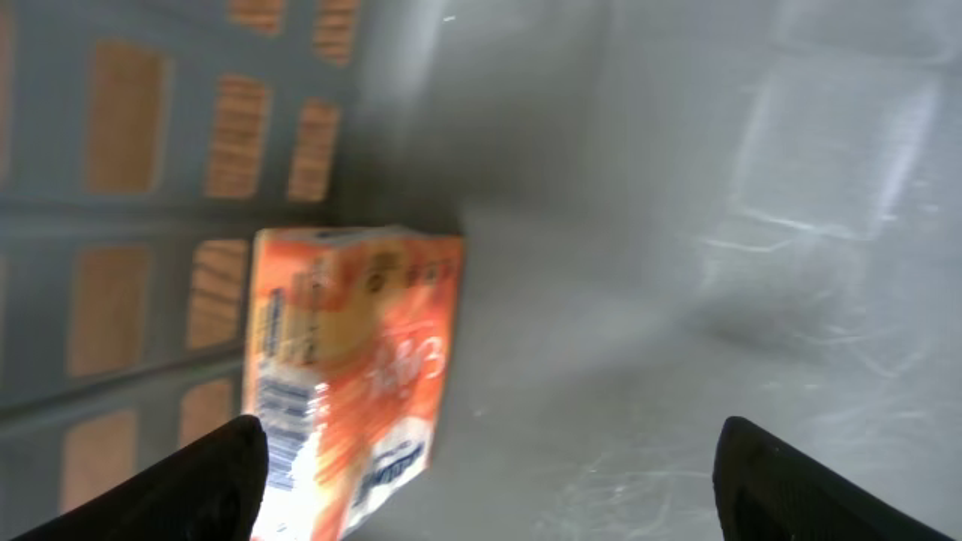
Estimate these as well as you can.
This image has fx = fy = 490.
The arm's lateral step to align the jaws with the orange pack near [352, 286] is 3 centimeters to the left.
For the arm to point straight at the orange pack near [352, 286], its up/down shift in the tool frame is 2 centimeters up.
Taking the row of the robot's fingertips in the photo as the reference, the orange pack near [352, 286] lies above it.
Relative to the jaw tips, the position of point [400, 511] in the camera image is lower.
